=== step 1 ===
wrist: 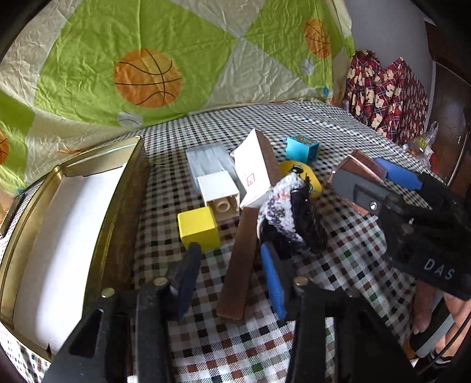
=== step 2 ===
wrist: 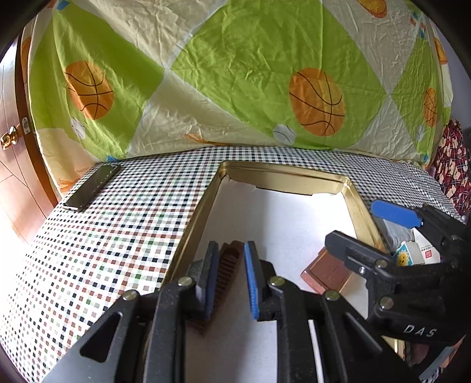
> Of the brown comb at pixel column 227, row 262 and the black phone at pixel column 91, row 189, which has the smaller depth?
The brown comb
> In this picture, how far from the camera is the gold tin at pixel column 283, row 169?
Approx. 0.254 m
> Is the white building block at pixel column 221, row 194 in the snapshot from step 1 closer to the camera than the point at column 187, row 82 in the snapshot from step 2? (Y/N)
Y
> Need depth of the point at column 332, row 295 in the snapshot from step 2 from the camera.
Approx. 0.063 m
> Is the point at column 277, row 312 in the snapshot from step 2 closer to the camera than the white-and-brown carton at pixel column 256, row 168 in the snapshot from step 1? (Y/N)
Y
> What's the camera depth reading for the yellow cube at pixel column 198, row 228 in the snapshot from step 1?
Approx. 0.134 m
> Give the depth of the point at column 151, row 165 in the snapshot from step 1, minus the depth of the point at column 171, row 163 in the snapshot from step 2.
-0.106 m
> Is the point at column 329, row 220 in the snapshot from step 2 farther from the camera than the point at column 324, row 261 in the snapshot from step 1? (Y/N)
Y
